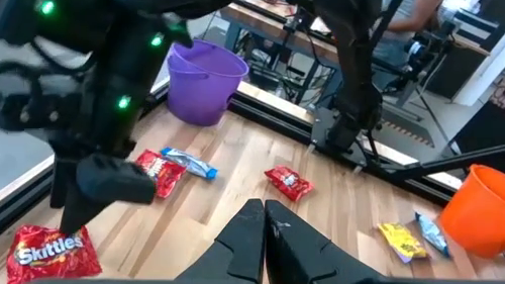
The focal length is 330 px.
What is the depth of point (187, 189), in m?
0.475
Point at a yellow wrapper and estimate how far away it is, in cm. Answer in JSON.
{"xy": [410, 251], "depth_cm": 52.0}
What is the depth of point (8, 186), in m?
0.370
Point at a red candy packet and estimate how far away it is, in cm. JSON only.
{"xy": [164, 170], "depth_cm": 47.3}
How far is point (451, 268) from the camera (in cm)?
53.9
